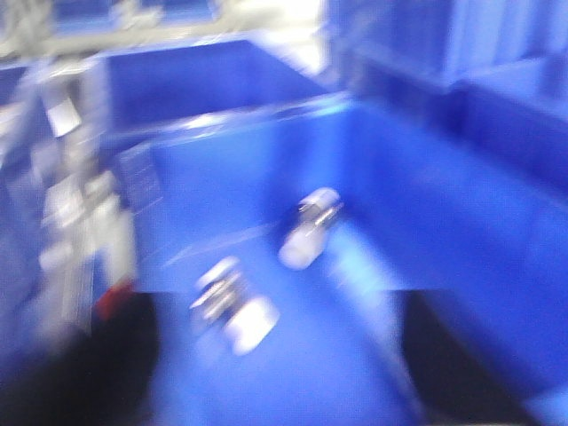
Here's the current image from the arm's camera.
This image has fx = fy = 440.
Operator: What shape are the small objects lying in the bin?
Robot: They look short and roughly cylindrical.
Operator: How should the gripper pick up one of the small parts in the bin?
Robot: Close the jaws gently across the sides of its body so that it doesn't roll or slip away.
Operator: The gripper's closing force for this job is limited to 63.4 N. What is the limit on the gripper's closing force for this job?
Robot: The closing force is limited to 63.4 N.
Operator: Estimate depth: the point at (x=26, y=308).
Robot: 49.7 cm
Operator: checking depth order, the point at (x=325, y=250) or the blue box at (x=461, y=231) nearer the camera?
Robot: the blue box at (x=461, y=231)
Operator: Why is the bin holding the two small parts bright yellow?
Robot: It isn't yellow; the bin holding the two small parts is blue.
